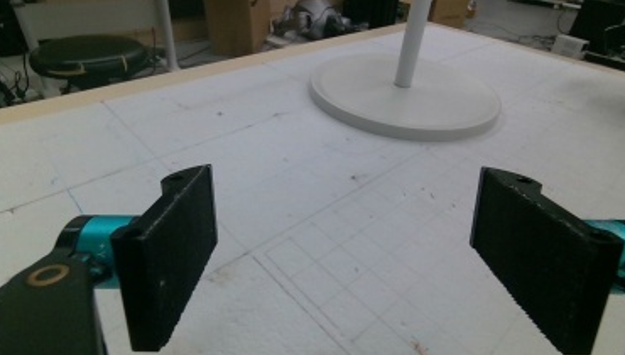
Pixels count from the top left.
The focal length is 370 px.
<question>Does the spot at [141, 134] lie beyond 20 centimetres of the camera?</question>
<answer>Yes.</answer>
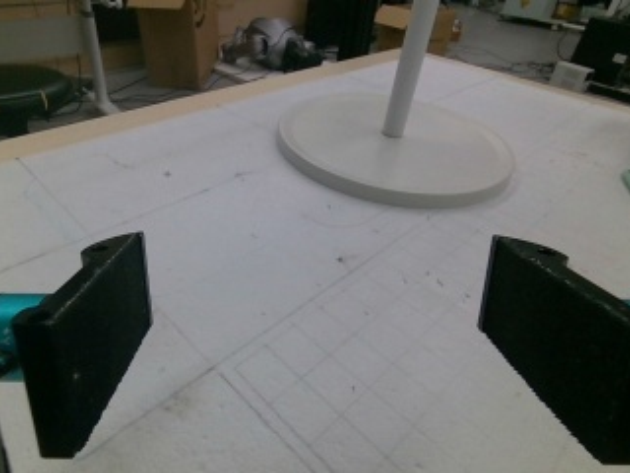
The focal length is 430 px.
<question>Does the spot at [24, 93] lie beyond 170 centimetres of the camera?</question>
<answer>No.</answer>
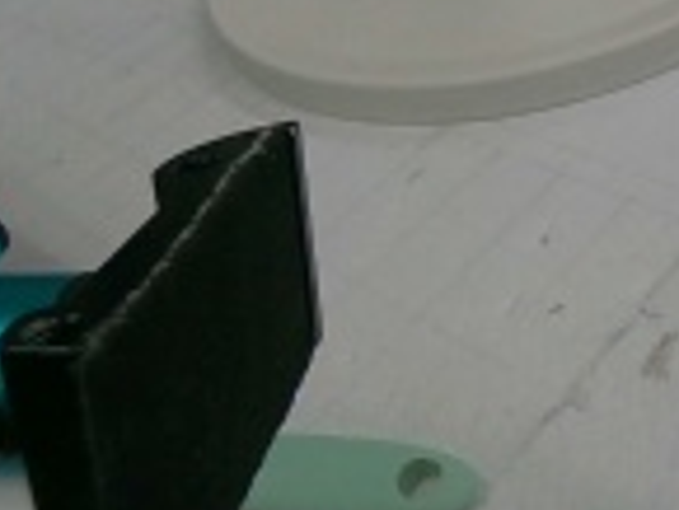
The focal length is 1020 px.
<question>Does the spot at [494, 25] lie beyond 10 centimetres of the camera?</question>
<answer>Yes.</answer>
